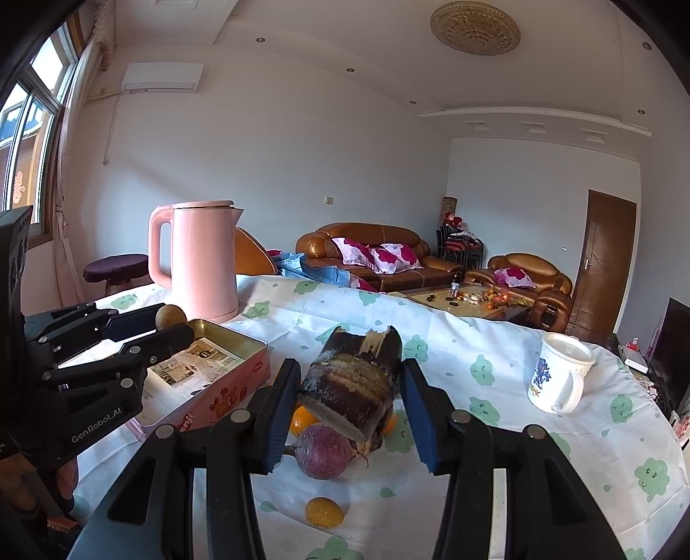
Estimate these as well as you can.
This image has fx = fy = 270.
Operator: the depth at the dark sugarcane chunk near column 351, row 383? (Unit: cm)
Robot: 9.7cm
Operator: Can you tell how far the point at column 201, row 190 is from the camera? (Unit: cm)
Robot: 209.0cm
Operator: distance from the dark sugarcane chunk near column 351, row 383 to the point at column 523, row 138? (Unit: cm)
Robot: 487.3cm
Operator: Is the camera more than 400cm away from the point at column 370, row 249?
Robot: no
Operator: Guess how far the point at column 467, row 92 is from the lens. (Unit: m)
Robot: 2.461m
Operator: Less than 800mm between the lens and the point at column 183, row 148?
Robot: no
